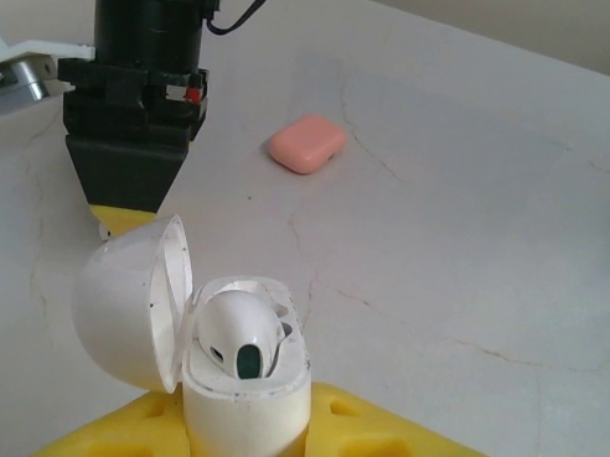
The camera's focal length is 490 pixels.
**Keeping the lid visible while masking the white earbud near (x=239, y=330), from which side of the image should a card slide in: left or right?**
right

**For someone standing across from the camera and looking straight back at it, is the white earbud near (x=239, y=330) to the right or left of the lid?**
left

